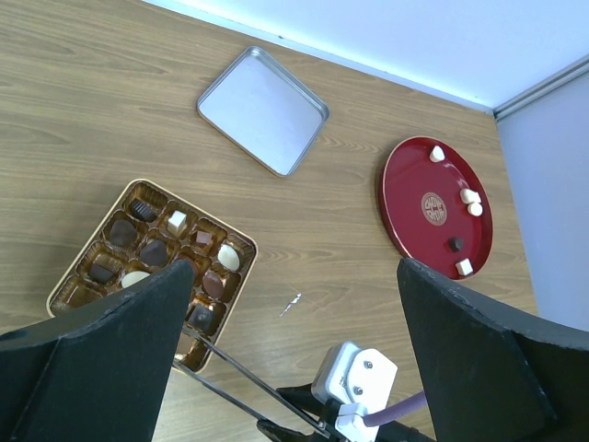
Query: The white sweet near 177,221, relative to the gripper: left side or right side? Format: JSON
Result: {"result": "left"}
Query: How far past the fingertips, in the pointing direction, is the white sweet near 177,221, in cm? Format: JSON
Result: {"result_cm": 21.2}
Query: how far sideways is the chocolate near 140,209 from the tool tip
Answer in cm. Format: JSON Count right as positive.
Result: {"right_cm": -19.5}
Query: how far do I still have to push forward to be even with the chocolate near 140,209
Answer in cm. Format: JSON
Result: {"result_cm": 21.9}
